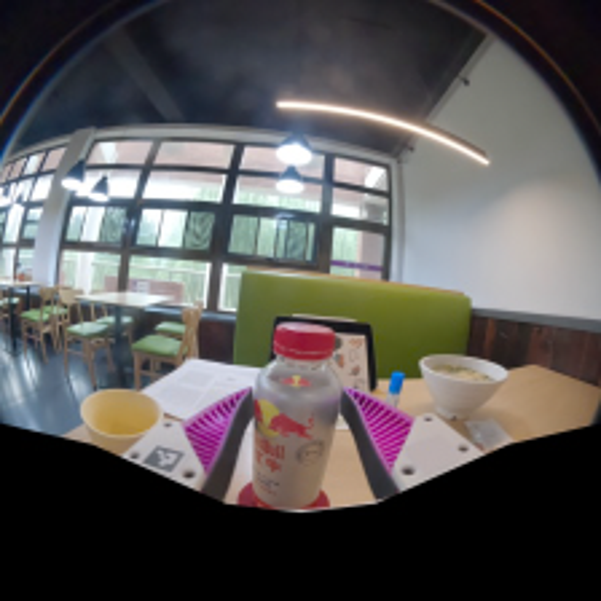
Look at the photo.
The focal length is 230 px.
- how far away is the white cup near (462, 382) from the camera in this shot
No need to be exact.
- About 0.3 m
- What's the depth of the spot at pixel (452, 205) in this frame? No need to be exact.
- About 1.6 m
- What distance separates the green booth seat near (403, 320) from the white cup near (462, 382)? No need to be exact.
- About 0.8 m
- what is the distance from camera to the spot at pixel (277, 165) minus the distance to the yellow bowl near (119, 414)
No need to be exact.
- About 2.5 m
- How far from the camera would you say the green booth seat near (403, 320) is? No need to be exact.
- About 1.1 m
- What's the distance from my viewpoint to the spot at pixel (111, 272)? No need to be exact.
- About 2.3 m
